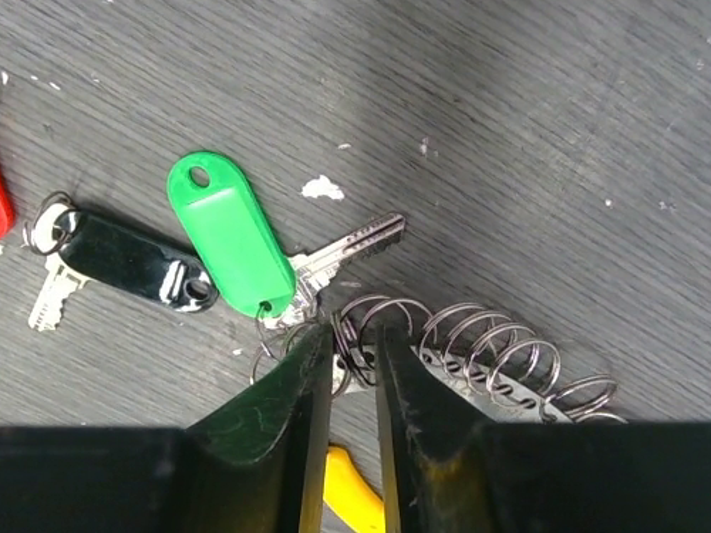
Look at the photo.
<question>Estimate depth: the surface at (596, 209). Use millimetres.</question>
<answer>130 millimetres.</answer>
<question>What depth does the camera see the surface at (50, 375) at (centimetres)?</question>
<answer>19.3 centimetres.</answer>
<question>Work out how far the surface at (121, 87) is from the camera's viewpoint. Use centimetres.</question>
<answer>13.4 centimetres.</answer>
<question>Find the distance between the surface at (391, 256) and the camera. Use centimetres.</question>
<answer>14.5 centimetres.</answer>
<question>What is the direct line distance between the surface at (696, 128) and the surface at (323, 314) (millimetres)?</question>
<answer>101 millimetres.</answer>
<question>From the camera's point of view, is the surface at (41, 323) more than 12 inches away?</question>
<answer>No.</answer>
